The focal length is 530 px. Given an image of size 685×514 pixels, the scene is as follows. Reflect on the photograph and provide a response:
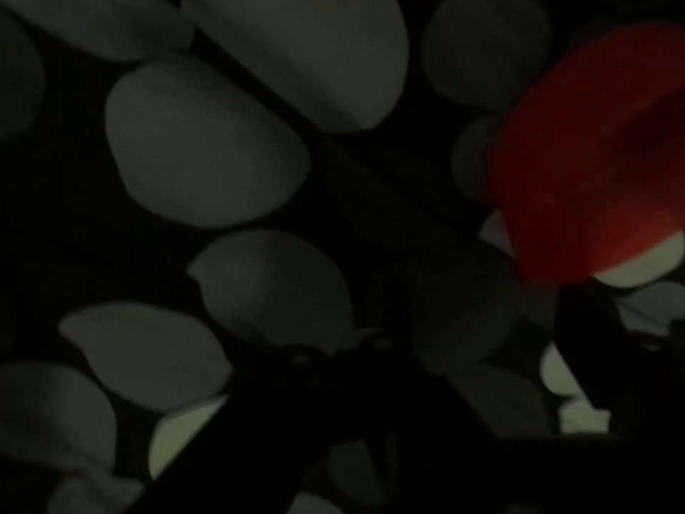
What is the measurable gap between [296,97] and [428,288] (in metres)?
0.117

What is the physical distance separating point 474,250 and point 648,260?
94 millimetres

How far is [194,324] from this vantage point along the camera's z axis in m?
0.278

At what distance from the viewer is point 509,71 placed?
0.214 metres

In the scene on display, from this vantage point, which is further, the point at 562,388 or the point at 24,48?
the point at 562,388

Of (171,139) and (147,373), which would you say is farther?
(147,373)

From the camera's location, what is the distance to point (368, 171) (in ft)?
0.783

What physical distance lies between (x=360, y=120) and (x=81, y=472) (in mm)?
276

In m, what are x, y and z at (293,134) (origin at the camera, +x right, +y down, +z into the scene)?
(-0.021, -0.053, 0.230)

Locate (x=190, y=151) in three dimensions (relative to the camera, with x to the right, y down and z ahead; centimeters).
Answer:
(-6.5, -4.6, 23.5)

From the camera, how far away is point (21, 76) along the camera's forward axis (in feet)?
0.721

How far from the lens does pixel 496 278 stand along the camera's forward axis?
0.269 meters

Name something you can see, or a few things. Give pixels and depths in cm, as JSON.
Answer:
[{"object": "bowl", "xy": [612, 157], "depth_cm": 23.1}]

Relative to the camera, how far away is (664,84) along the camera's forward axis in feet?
0.541

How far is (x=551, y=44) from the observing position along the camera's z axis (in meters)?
0.209

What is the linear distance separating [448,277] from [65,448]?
248 millimetres

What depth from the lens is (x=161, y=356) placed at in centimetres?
28.7

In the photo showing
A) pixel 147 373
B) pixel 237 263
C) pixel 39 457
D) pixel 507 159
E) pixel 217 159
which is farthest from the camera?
pixel 39 457
